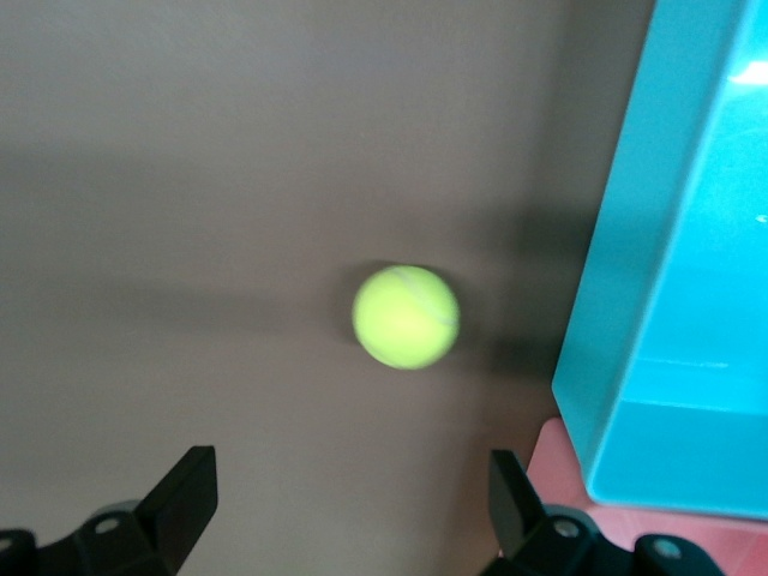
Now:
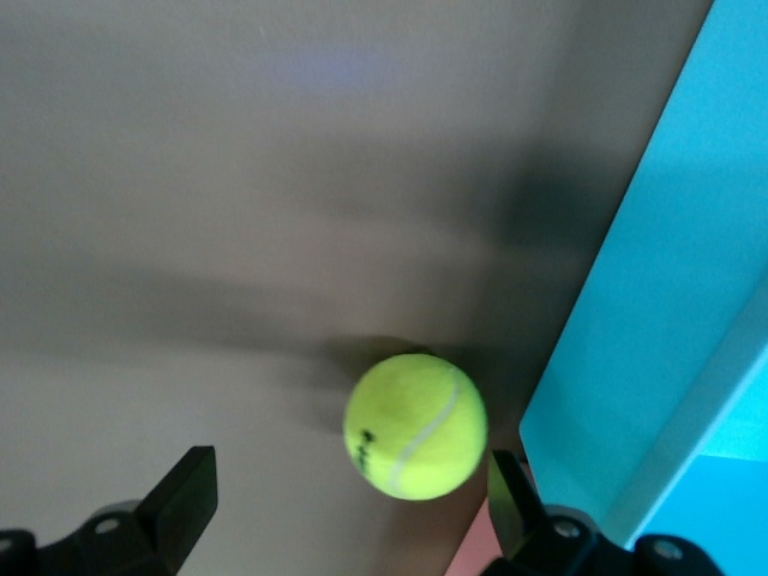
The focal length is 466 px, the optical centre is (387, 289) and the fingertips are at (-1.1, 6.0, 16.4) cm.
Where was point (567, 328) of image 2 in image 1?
[572, 314]
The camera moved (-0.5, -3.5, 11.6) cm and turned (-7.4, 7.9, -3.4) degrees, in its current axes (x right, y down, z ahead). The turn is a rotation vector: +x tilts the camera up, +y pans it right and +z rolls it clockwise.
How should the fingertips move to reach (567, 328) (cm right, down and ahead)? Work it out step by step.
Same point in image 1: (572, 314)
Lens distortion: small
Corrected for the turn = (572, 314) rotated by (7.4, -7.9, 3.4) degrees = (501, 263)
Shift in x = 501 − 567 = -66 px
Pixels from centre = 501 − 387 = 114 px
Depth = (focal length × move right − pixels from centre × move ahead) / shift = (466 × (-0.5) − 114 × 11.6) / (-66) = (-233 − 1322.4) / (-66) = -1555.4 / (-66) = 23.6 cm
Right of the camera = (x − centre x) × depth / focal length = (567 − 387) × 23.6 / 466 = 9.1 cm
Down from the camera = (y − centre y) × depth / focal length = (328 − 289) × 23.6 / 466 = 2.0 cm
From the fingertips = (right, down, depth) − fingertips = (9.1, 2.0, 23.6) − (-1.1, 6.0, 16.4) = (10.2, -4.0, 7.2) cm
Between the fingers? no
